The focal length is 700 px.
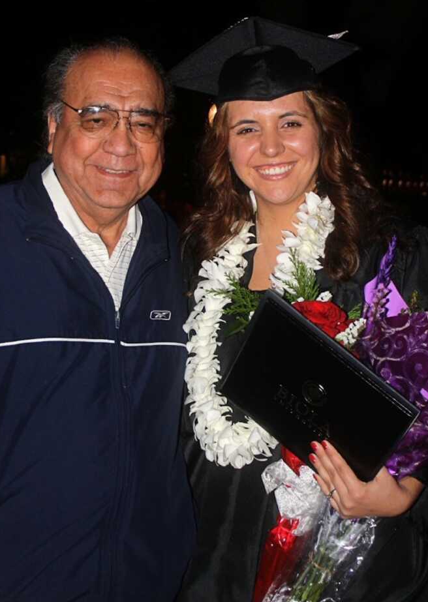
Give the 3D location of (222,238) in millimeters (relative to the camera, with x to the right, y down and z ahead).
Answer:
(33, -256, 2884)

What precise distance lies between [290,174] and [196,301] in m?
0.59

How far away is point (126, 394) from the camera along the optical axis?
7.22ft

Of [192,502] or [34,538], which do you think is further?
[192,502]

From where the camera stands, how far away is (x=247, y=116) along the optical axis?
8.76ft

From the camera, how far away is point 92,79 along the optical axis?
93.2 inches

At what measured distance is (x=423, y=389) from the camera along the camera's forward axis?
184cm

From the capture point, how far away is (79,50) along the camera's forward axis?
8.00 ft

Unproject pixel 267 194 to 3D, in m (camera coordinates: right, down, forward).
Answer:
(0.20, -0.40, 2.67)

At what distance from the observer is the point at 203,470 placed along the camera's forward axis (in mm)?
2515

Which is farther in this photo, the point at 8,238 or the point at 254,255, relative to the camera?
the point at 254,255

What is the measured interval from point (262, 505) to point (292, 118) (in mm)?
1412

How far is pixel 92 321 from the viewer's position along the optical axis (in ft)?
7.16

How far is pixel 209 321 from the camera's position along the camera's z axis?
2.49 metres

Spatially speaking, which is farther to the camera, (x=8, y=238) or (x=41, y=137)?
(x=41, y=137)

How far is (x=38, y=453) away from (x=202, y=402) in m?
0.61

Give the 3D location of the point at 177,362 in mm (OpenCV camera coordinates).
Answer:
(-131, 218, 2476)

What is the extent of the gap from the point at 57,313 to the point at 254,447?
2.56 ft

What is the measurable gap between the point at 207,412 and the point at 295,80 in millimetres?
1259

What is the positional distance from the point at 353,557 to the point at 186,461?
2.31 feet

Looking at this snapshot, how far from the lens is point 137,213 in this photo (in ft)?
8.46
